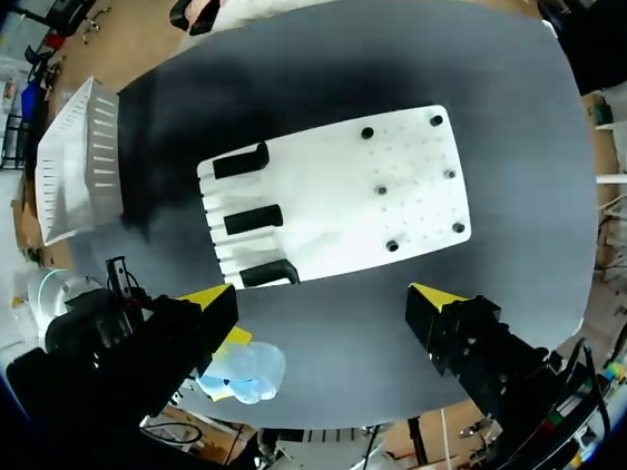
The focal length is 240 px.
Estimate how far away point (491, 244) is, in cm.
24.6
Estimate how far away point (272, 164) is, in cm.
24.4
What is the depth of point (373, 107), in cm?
24.1
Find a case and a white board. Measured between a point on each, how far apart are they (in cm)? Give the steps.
Case: pixel (244, 372), depth ≈ 8.4 cm
White board: pixel (353, 192), depth ≈ 24.2 cm
Gap across the image ≈ 11.1 cm
Depth gap = 24.2 - 8.4 = 15.8 cm
Straight-line distance = √(gap across the image² + depth gap²) = √(11.1² + 15.8²) = 19.3 cm
